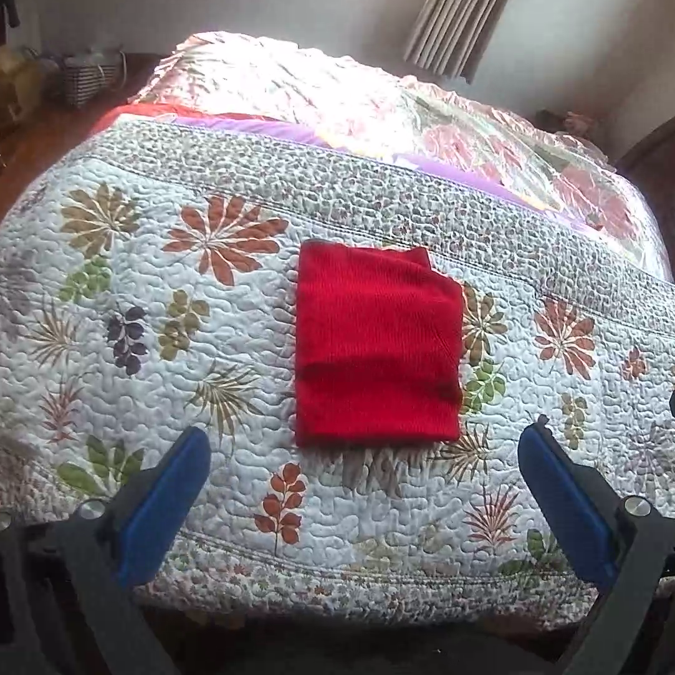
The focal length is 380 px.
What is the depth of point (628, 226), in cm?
111.2
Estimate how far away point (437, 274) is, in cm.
56.3
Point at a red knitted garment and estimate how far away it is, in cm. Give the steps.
Pixel: (378, 343)
Endpoints: (295, 343), (463, 345)
Size in pixels = √((463 - 295)² + (345 - 343)²) = 168 px
True size ≈ 23.1 cm
Distance = focal length · true size / size in pixels = 380 · 23.1 / 168 = 52.2 cm
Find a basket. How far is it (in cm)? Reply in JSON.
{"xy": [90, 75], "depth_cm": 137.9}
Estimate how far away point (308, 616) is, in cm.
37.0
